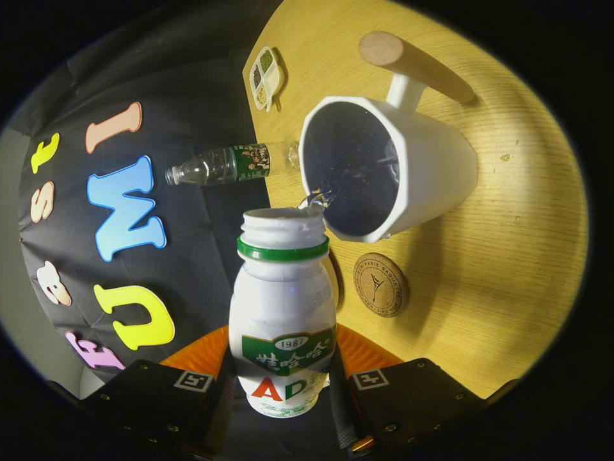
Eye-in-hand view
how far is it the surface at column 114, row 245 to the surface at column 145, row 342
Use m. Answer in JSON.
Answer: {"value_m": 0.43}
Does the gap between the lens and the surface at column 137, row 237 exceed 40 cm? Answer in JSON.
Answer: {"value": true}
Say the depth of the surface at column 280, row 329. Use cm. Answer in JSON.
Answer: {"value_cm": 8}
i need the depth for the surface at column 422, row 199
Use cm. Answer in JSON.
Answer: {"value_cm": 8}
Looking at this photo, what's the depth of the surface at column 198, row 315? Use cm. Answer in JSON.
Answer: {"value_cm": 57}
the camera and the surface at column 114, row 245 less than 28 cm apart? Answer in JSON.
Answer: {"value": false}
